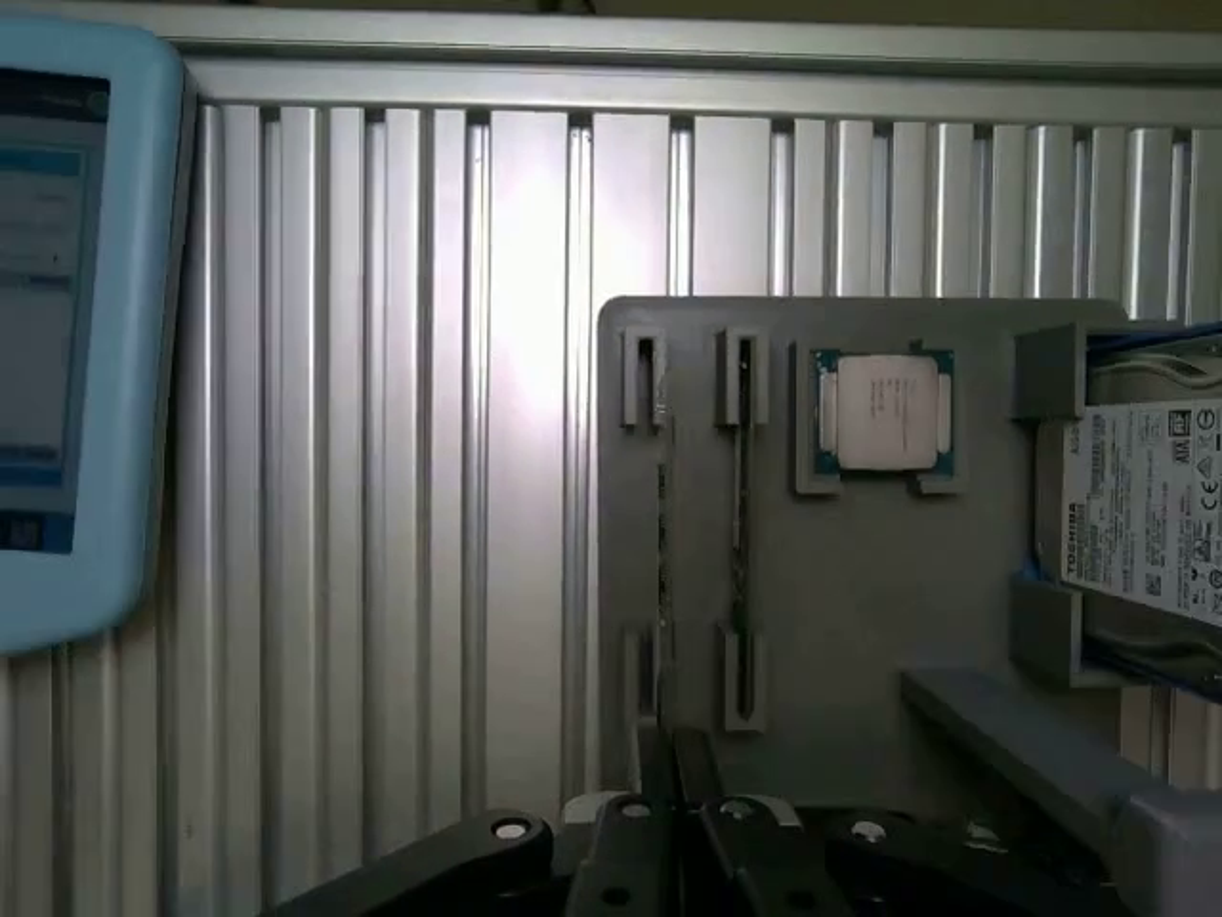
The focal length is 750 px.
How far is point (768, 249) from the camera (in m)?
0.296
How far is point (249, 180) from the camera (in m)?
0.289
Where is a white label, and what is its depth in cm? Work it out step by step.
Position in the image: (1142, 463)
Opposite edges: (1141, 404), (1141, 602)
Size in the image = 602 − 404 = 198 px
Physical size ≈ 6.1 cm
Distance from the camera = focal length × physical size / size in the image = 750 × 6.1 / 198 = 23.1 cm
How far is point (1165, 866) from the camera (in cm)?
15.6
